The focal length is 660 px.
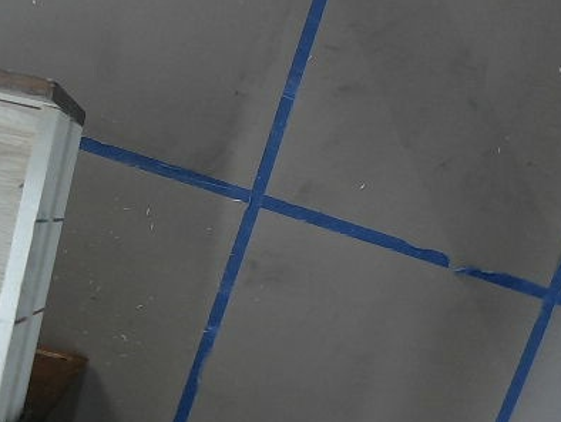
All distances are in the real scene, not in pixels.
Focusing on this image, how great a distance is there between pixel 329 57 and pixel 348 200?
0.344ft

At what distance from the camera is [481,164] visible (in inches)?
19.95

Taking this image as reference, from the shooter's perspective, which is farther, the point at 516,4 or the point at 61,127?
the point at 516,4

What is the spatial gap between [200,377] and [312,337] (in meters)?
0.09

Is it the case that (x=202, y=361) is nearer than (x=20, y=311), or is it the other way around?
(x=20, y=311)

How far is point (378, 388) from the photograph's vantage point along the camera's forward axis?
0.51 metres

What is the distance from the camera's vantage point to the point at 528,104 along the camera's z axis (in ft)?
1.66

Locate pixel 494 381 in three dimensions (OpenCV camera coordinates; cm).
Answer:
(16.6, 13.2, 51.7)

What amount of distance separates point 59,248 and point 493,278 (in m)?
0.33

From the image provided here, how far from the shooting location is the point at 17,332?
335 mm

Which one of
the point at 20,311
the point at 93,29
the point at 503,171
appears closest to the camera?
the point at 20,311

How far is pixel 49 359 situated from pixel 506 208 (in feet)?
1.18

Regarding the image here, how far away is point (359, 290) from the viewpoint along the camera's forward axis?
0.50 metres

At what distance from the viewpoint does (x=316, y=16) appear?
0.49m

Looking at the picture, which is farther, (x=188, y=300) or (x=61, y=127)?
(x=188, y=300)

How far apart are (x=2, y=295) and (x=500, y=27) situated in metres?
0.39

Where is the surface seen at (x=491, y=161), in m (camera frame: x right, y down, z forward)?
(0.157, -0.036, 0.507)

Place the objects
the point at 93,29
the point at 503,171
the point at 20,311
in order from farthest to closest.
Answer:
1. the point at 503,171
2. the point at 93,29
3. the point at 20,311

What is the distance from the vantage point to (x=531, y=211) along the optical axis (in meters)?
0.51

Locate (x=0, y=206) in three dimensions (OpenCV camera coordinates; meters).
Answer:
(-0.155, -0.003, 0.359)

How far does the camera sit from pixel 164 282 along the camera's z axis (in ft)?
1.61

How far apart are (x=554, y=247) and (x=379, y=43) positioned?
0.20 metres

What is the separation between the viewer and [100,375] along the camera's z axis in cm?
49.2
